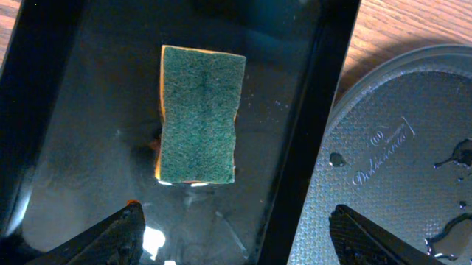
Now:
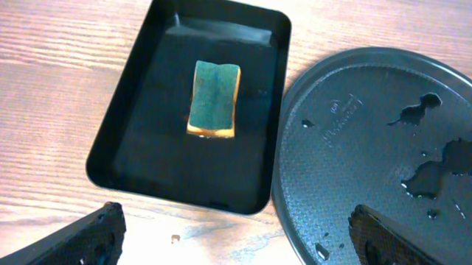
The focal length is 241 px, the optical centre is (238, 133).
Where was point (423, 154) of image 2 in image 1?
[460, 206]
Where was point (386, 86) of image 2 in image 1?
[451, 107]
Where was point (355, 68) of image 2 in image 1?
[421, 74]
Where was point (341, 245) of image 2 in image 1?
out of view
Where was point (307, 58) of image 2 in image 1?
[359, 46]
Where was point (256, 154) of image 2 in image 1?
[258, 205]
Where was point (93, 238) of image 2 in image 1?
on the gripper
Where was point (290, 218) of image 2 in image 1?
out of view
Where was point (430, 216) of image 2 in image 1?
out of view
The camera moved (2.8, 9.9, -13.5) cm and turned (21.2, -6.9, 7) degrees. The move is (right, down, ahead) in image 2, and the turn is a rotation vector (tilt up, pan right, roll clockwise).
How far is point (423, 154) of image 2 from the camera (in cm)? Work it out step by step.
Match in image 1: (460, 206)
Lens distortion: small
Corrected for the turn = (460, 206) rotated by (-21.2, 6.9, -7) degrees = (595, 300)
Parallax in x = 595 - 423 = 172 px
Pixels from centre = 595 - 238 = 357 px
Depth = (focal length * move right - pixels from centre * move ahead) / parallax = (241 * 2.8 - 357 * (-13.5)) / 172 = (674.8 - (-4819.5)) / 172 = 5494.3 / 172 = 31.9 cm
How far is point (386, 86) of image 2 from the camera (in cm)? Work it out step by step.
Match in image 1: (451, 107)
Lens distortion: small
Corrected for the turn = (451, 107) rotated by (-21.2, 6.9, -7) degrees = (511, 168)
Parallax in x = 511 - 386 = 125 px
Pixels from centre = 511 - 238 = 273 px
Depth = (focal length * move right - pixels from centre * move ahead) / parallax = (241 * 2.8 - 273 * (-13.5)) / 125 = (674.8 - (-3685.5)) / 125 = 4360.3 / 125 = 34.9 cm
